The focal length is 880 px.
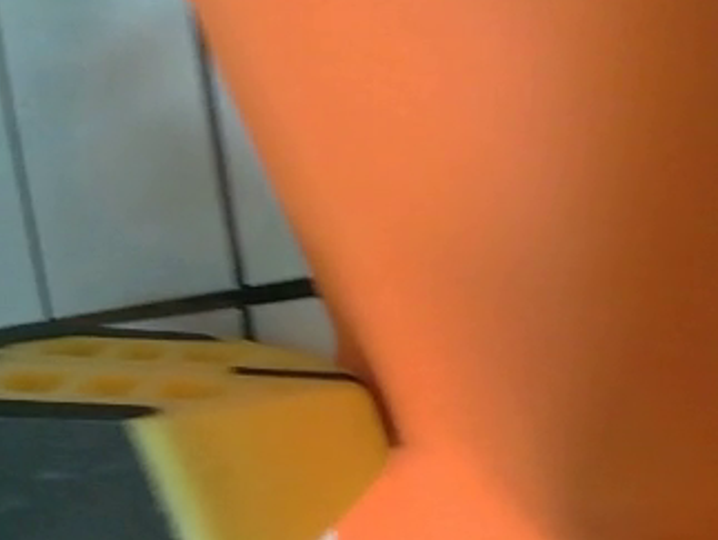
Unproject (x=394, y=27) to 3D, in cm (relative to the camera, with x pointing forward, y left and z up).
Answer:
(13.4, -0.6, 3.6)

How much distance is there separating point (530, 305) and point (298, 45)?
6.2 cm

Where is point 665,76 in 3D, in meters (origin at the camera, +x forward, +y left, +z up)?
(0.102, -0.036, 0.022)

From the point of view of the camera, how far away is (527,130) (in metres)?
0.118

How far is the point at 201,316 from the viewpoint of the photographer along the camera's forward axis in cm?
19.0

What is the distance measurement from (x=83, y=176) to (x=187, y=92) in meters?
0.054

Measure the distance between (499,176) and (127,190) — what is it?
11.2 centimetres

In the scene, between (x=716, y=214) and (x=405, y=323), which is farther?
(x=405, y=323)

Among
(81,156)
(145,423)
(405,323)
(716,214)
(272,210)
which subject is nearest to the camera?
(716,214)

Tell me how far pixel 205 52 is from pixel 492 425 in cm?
9.4

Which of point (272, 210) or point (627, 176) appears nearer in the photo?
point (627, 176)

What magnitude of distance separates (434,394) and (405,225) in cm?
2.7

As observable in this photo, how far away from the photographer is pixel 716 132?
3.86 inches

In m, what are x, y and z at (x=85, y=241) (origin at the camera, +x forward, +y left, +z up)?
(0.229, 0.068, 0.007)

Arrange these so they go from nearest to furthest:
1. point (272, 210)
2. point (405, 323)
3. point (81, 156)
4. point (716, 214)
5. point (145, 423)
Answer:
1. point (716, 214)
2. point (145, 423)
3. point (405, 323)
4. point (272, 210)
5. point (81, 156)

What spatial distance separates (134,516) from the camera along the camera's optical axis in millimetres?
121

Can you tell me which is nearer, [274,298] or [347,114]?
[347,114]

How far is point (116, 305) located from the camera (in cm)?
22.0

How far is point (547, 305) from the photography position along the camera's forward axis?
4.66 inches

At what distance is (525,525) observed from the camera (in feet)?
0.410

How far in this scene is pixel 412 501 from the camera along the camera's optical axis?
0.472ft

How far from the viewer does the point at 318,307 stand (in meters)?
0.159
